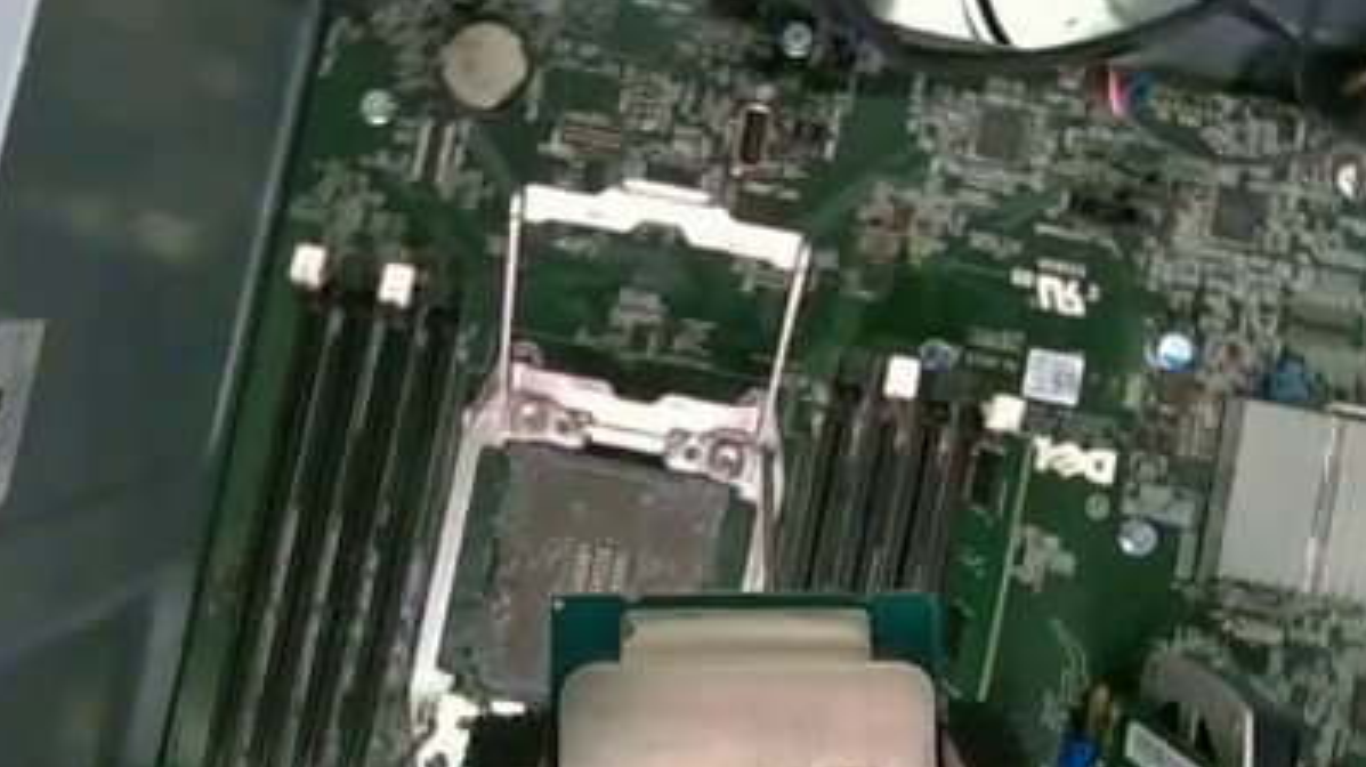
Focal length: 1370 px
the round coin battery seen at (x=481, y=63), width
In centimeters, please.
2.1 centimeters
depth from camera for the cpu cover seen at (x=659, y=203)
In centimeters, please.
31.8 centimeters
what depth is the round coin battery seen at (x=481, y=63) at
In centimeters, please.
31.8 centimeters
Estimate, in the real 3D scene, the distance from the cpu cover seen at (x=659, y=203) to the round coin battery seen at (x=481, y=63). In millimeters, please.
53 millimeters
